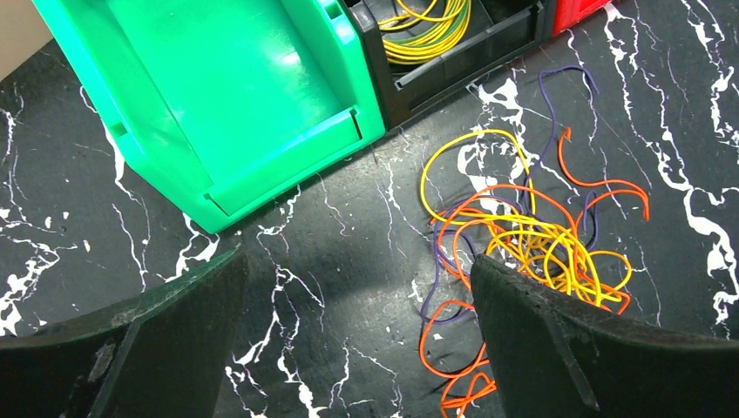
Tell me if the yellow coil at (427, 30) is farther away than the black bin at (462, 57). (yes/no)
Yes.
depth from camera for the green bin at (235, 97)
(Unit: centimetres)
Relative to the camera, the green bin at (235, 97) sits at a depth of 24.7 cm.
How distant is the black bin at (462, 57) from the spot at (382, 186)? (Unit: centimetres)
The distance of the spot at (382, 186) from the black bin at (462, 57) is about 9.4 cm.
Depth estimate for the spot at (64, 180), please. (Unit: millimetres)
The estimated depth of the spot at (64, 180) from the camera is 243 mm.
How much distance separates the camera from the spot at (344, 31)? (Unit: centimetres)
The distance between the lens and the spot at (344, 31) is 17.6 cm.
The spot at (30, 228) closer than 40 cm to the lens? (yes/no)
Yes.
